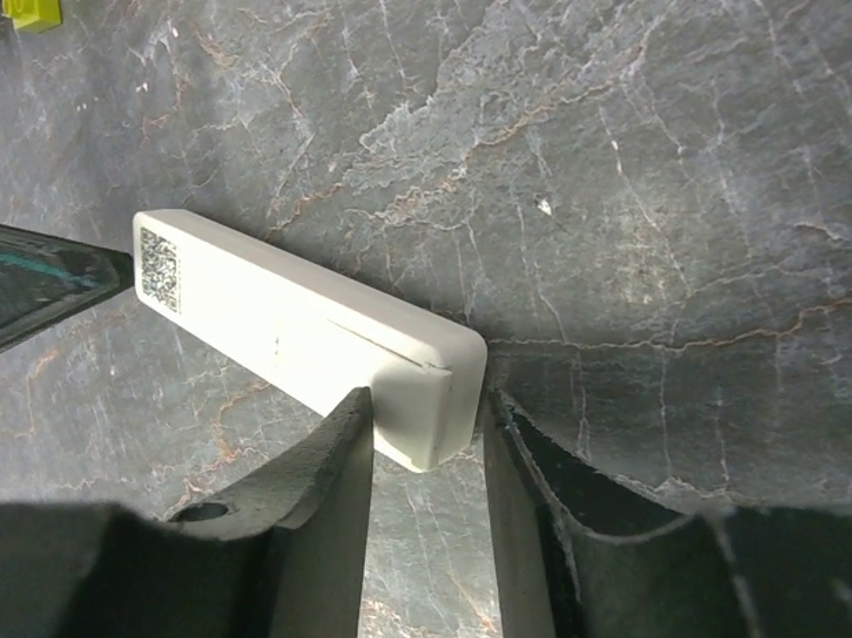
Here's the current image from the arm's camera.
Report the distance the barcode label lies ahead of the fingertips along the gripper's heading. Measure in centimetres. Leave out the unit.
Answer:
7.3
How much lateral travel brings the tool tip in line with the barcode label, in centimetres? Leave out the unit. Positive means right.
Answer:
-9.6
